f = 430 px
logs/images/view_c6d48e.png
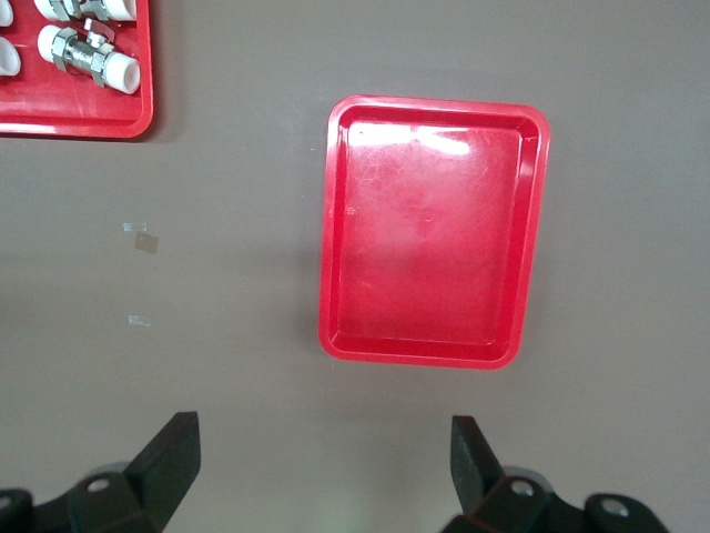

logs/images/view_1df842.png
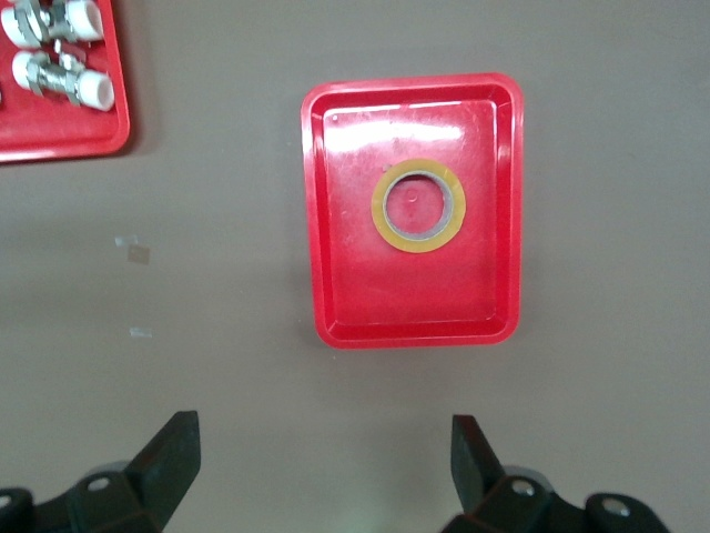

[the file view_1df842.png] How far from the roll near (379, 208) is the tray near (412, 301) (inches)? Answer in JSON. {"estimate_in": 5.4}
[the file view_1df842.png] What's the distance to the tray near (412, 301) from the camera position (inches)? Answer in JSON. {"estimate_in": 22.8}
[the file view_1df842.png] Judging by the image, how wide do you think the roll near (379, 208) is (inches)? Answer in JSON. {"estimate_in": 4.5}
